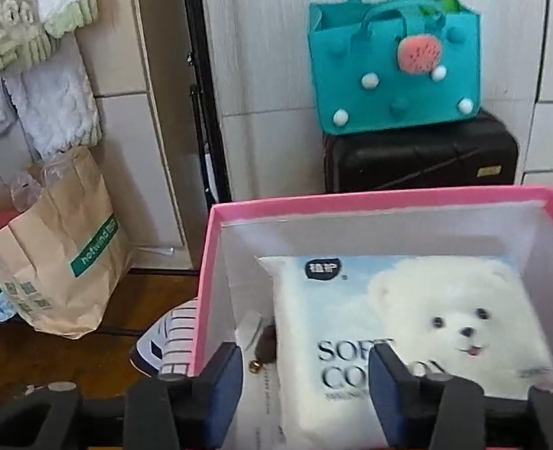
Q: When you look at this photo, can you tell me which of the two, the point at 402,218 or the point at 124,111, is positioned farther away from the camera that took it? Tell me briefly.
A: Farther: the point at 124,111
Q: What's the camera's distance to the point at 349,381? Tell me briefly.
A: About 0.197 m.
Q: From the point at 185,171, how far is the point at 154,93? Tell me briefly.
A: roughly 0.251 m
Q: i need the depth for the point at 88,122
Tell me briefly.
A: Roughly 1.064 m.
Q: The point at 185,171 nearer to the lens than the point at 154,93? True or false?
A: false
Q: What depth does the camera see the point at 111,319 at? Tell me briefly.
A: Maybe 1.202 m.
